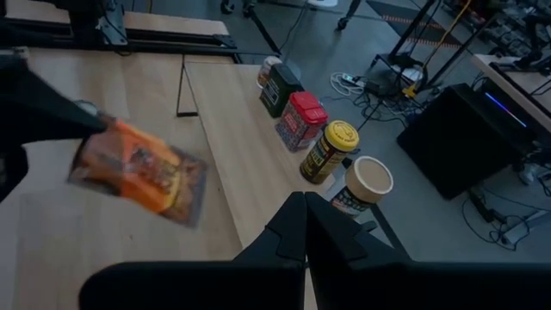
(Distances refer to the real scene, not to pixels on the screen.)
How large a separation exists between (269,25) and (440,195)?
6.782 feet

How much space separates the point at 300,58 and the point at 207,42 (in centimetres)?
175.7

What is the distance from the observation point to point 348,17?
3073 millimetres

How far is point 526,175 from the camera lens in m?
2.44

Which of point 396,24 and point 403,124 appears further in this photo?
point 396,24

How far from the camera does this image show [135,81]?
0.66 meters

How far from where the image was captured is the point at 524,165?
2488 mm

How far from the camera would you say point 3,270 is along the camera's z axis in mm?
380

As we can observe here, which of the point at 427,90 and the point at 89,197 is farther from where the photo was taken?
the point at 427,90

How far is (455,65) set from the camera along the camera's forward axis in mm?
3018

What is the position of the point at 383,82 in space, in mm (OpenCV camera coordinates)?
(998, -699, 2638)

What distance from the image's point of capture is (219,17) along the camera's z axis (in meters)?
2.46

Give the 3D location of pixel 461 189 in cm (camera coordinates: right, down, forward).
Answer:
(122.6, 22.6, 185.0)

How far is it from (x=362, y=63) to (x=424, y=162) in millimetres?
1254

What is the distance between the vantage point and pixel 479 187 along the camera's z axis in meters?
2.19

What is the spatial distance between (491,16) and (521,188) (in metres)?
1.45

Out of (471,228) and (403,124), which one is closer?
(471,228)
